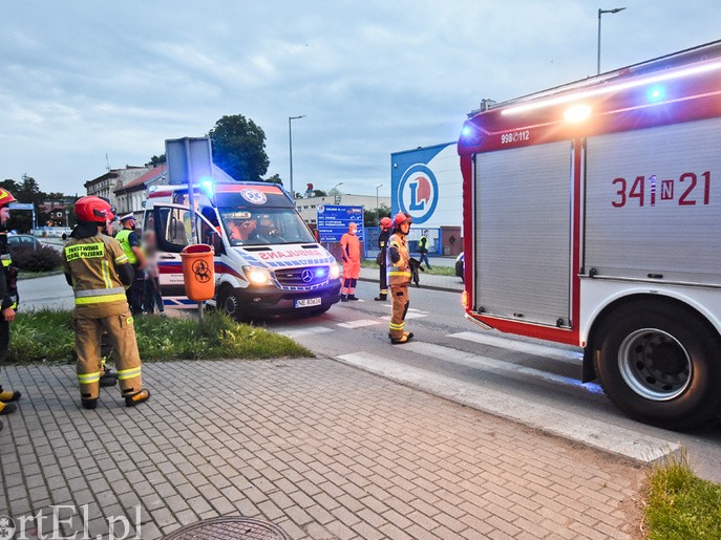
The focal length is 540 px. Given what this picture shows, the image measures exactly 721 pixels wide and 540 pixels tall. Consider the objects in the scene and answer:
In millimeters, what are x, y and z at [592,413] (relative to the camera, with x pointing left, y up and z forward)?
(-2197, -1362, 5033)

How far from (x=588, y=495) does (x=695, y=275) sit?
2.09 m

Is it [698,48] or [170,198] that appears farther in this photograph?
[170,198]

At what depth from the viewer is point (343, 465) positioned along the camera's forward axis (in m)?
3.85

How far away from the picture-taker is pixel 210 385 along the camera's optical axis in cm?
595

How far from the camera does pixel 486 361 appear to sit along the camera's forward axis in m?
7.09

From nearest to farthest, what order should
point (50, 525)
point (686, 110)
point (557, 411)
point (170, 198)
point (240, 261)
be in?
point (50, 525) < point (686, 110) < point (557, 411) < point (240, 261) < point (170, 198)

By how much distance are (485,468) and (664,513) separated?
1.15 m

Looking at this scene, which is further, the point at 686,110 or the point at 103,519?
the point at 686,110

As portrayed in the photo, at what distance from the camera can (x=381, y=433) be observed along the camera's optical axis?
446 cm

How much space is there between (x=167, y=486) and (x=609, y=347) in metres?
3.84

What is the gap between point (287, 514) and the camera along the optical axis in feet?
10.6

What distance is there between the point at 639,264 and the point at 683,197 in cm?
66

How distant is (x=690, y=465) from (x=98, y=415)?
15.9ft

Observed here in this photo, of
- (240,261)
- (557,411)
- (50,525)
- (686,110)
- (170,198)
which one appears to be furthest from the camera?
(170,198)

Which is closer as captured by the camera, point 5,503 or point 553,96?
point 5,503

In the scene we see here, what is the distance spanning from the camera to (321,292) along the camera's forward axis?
10.1m

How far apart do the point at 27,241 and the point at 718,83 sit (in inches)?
1338

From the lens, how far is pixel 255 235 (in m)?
10.3

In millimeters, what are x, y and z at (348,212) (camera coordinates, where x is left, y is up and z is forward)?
(498, 2579, 24338)

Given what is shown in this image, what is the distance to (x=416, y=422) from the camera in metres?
4.73

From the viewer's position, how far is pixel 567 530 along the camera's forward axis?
299cm

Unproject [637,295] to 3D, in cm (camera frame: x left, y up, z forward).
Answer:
(-246, -22, 470)
